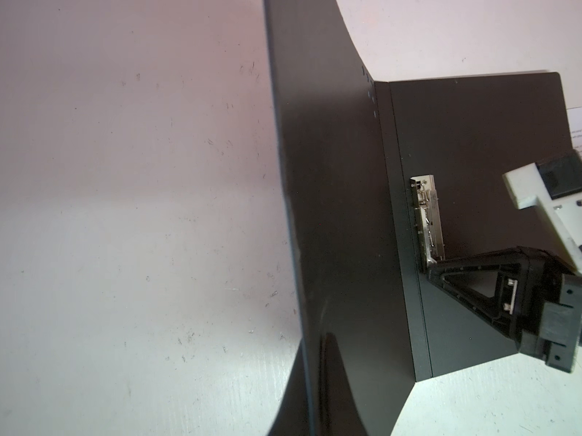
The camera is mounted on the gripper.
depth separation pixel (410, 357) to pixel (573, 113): 4.4 cm
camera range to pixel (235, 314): 23.7 cm
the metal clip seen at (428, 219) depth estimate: 24.2 cm
